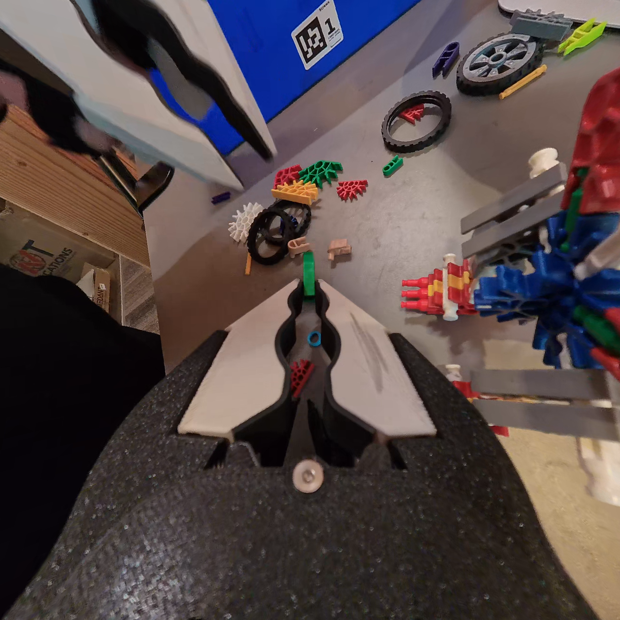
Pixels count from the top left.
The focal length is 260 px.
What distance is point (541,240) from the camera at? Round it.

Maybe 7 centimeters.

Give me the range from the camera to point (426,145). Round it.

About 18 centimeters.

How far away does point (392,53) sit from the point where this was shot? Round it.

It's roughly 22 centimeters from the lens.

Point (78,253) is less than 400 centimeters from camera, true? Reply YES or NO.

YES

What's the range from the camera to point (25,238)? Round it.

Looks like 202 centimeters.

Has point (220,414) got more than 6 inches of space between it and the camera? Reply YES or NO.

NO

